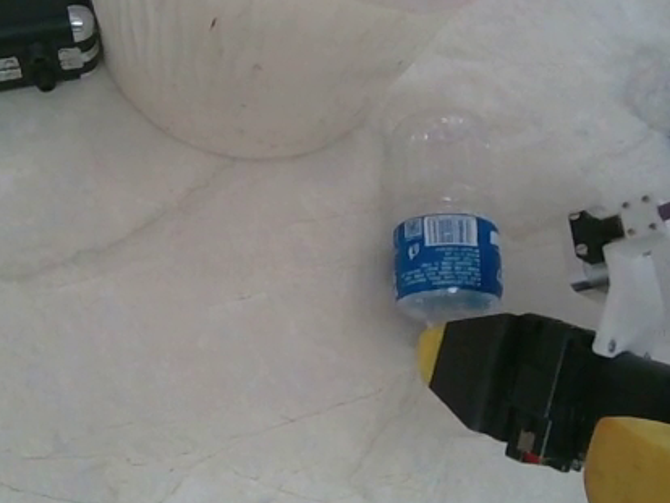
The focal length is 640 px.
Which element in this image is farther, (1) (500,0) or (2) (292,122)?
(1) (500,0)

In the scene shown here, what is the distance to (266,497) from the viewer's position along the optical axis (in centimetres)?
37.4

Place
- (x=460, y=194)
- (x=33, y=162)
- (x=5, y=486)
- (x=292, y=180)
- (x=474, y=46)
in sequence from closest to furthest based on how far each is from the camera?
(x=5, y=486), (x=33, y=162), (x=292, y=180), (x=460, y=194), (x=474, y=46)

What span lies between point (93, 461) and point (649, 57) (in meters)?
0.540

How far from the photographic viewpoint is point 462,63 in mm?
507

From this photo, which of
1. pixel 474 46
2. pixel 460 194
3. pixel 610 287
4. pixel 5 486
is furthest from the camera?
pixel 474 46

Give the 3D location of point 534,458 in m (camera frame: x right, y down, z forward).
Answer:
(0.088, 0.092, 0.299)

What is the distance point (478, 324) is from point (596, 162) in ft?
0.823

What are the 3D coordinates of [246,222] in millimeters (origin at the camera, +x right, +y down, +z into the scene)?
(-59, -19, 418)

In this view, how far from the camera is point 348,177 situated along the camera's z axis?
450 millimetres

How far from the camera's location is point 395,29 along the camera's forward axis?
289 millimetres

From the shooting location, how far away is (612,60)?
55.2 centimetres

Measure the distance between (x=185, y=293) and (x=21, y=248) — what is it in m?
0.104

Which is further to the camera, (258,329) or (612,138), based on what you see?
(612,138)

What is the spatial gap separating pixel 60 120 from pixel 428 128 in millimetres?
262

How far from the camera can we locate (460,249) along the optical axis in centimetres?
38.5

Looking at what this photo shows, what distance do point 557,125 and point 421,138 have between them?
0.118 meters

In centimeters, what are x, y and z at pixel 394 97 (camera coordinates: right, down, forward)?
(4.4, -11.5, 47.9)

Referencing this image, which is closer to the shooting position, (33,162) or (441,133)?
(33,162)

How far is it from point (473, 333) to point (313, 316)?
11.8cm

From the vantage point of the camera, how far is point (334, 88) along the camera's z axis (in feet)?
1.122

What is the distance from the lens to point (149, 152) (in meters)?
0.412

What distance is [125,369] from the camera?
370mm
